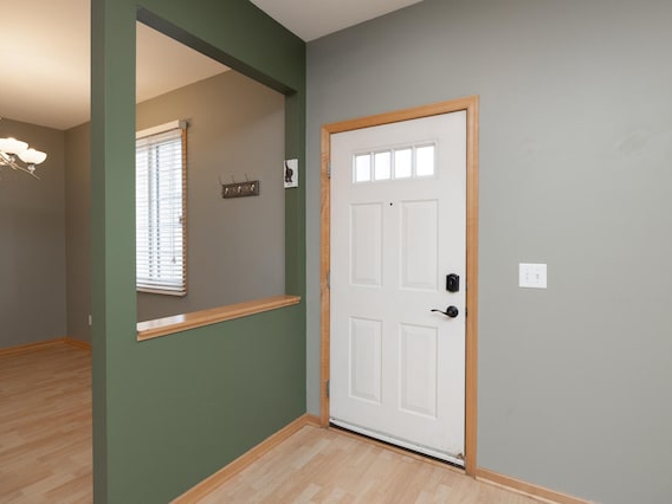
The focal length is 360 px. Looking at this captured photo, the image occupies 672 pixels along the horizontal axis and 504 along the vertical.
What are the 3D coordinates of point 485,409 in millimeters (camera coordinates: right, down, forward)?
(851, 896, 2031)

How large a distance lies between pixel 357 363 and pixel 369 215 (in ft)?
3.37

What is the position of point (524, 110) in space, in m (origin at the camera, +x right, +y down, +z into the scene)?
(1.01, -0.75, 1.90)

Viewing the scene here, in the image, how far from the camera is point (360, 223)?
2472 millimetres

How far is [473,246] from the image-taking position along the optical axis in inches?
80.4

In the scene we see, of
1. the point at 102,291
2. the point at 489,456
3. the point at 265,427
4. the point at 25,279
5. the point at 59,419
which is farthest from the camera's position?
the point at 25,279

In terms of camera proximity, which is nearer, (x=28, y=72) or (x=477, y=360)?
(x=477, y=360)

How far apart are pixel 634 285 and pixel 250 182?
104 inches

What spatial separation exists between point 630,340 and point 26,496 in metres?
3.19

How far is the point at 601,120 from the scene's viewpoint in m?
1.72

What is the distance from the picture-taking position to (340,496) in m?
1.92

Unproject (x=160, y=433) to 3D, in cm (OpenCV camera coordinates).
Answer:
(-86, 89, 181)

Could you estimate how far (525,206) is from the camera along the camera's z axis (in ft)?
6.26

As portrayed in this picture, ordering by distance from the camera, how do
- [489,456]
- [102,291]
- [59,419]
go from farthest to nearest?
[59,419], [489,456], [102,291]

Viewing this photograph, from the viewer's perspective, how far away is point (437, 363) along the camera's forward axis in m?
2.19

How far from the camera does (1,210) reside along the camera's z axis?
457cm

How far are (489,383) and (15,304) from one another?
5556mm

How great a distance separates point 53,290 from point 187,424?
4.31 m

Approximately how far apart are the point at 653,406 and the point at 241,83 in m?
3.49

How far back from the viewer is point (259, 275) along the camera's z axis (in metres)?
3.02

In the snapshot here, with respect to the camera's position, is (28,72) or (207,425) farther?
(28,72)

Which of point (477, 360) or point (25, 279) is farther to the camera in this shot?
point (25, 279)

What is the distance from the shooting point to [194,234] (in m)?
3.53
